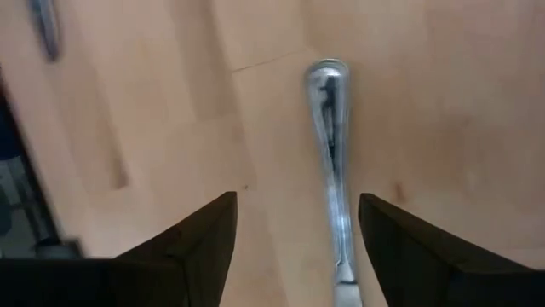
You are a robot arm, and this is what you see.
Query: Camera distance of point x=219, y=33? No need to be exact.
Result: 15 cm
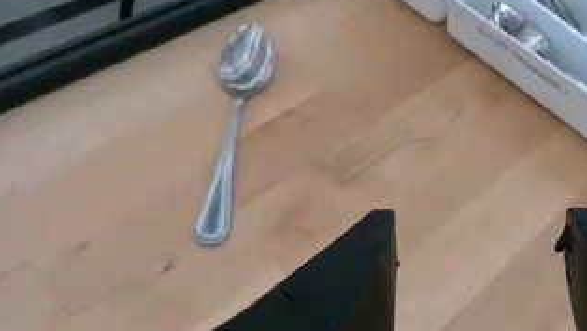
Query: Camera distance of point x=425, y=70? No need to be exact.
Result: 47 cm
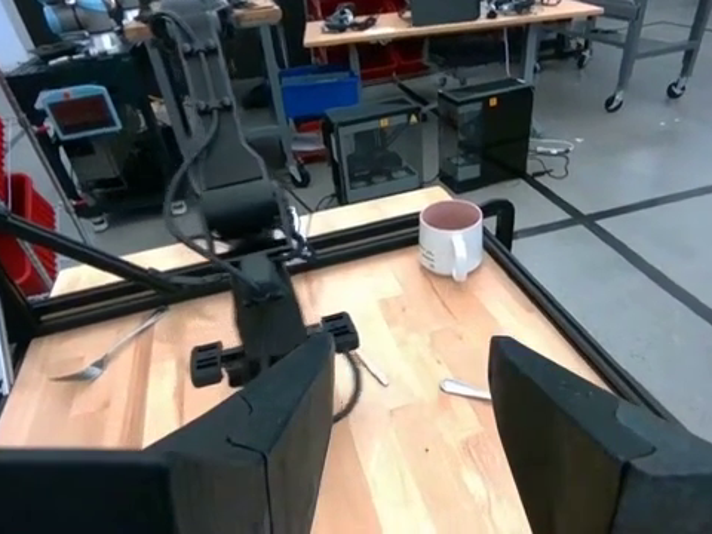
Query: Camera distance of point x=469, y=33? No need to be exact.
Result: 334 cm
